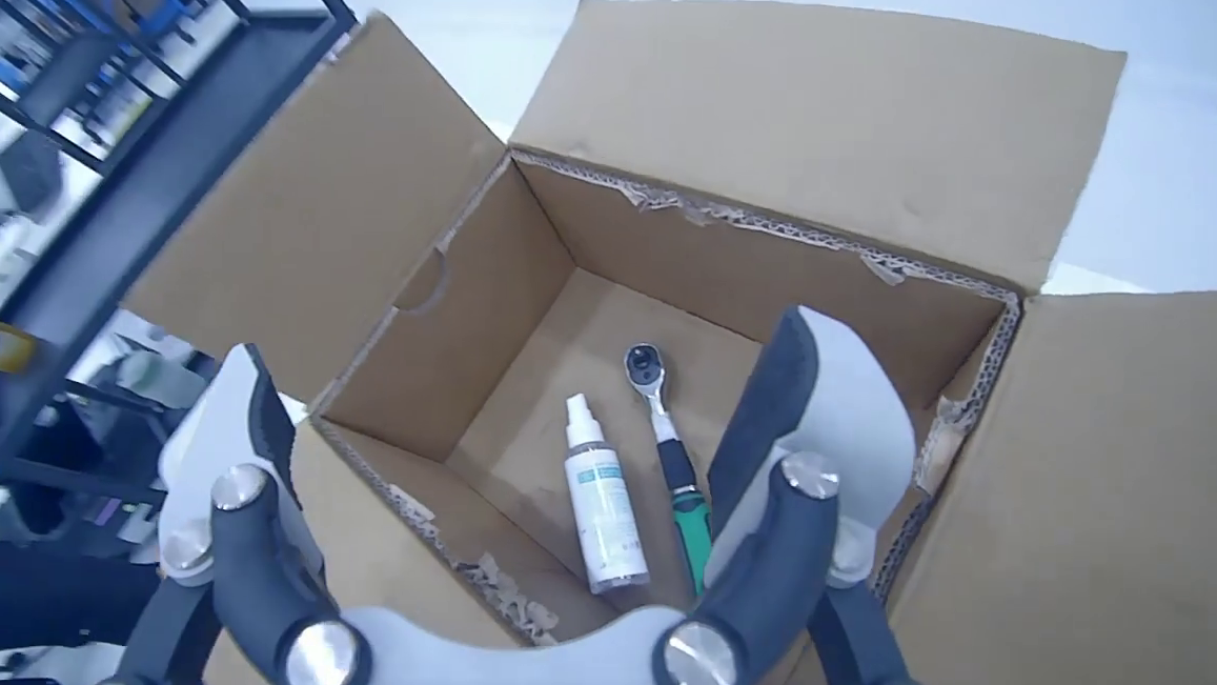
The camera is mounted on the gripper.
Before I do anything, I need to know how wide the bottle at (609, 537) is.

Best guess: 38 millimeters.

